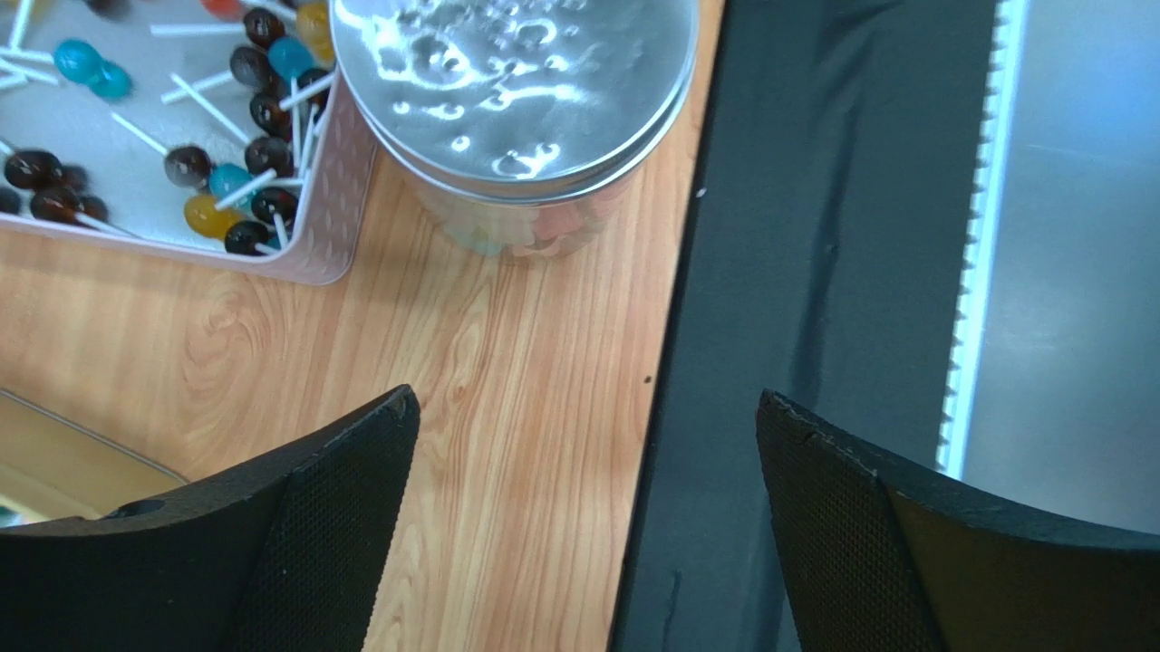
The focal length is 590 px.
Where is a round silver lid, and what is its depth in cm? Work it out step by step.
Position in the image: (517, 91)
Edges: (356, 100), (682, 100)
Size in the image = 682 − 356 = 326 px
Physical size ≈ 7.3 cm
Distance = focal length × physical size ÷ size in the image = 590 × 7.3 ÷ 326 = 13.2 cm
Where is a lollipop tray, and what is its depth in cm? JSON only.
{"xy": [58, 119], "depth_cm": 21.3}
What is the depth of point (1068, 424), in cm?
24.5
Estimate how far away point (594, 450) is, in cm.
23.0
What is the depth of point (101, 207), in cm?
21.2
